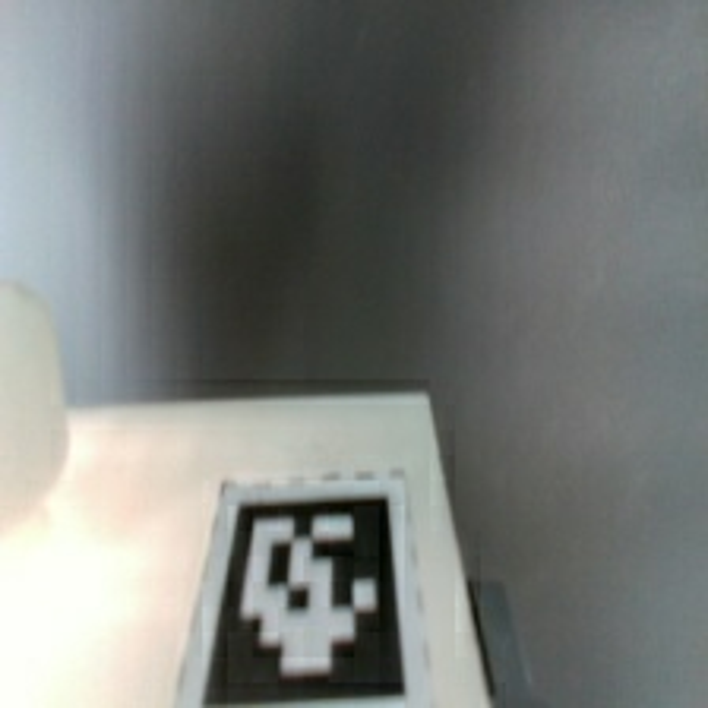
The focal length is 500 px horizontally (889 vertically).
**How far do you reckon pixel (244, 162) is from the held tray @ (191, 475)?
a: 4.7 centimeters b: 2.1 centimeters c: 3.1 centimeters**
a

**i need the depth for the held tray @ (191, 475)
a: 9.4 centimeters b: 5.4 centimeters c: 3.1 centimeters d: 1.8 centimeters**
a

**Camera-wise, pixel (346, 440) or pixel (526, 131), which is closer?
a: pixel (526, 131) b: pixel (346, 440)**
b

**Give me the depth of pixel (561, 459).
a: 6.8 centimeters b: 14.4 centimeters**
b

**Kindly provide the distance between pixel (526, 131) and pixel (134, 605).
a: 10.2 centimeters b: 17.9 centimeters**
a

**How far away from the viewer does pixel (118, 203) sit?
a: 12.2 centimeters b: 22.3 centimeters**
a

**Camera distance of pixel (134, 605)?
a: 4.8 centimeters b: 3.0 centimeters c: 7.8 centimeters d: 12.5 centimeters**
c

**I want to know how far pixel (690, 71) is from the camera.
a: 1.4 centimeters b: 12.0 centimeters c: 2.9 centimeters d: 5.9 centimeters**
b

